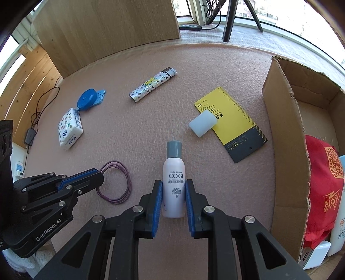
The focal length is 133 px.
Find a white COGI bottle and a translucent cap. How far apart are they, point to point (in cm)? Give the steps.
White COGI bottle: at (174, 170), depth ≈ 11.5 cm
Translucent cap: at (203, 124), depth ≈ 14.0 cm
Offset across the image ≈ 5.5 cm
Depth offset = 14.0 − 11.5 = 2.5 cm
Distance = √(offset across the image² + depth offset²) = √(5.5² + 2.5²) = 6.0 cm
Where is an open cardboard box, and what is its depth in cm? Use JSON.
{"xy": [285, 133], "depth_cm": 9.2}
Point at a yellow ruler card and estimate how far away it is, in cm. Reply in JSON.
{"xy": [233, 120], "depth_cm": 14.3}
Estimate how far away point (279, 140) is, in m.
0.104
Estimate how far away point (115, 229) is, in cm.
6.2
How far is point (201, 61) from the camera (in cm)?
19.2
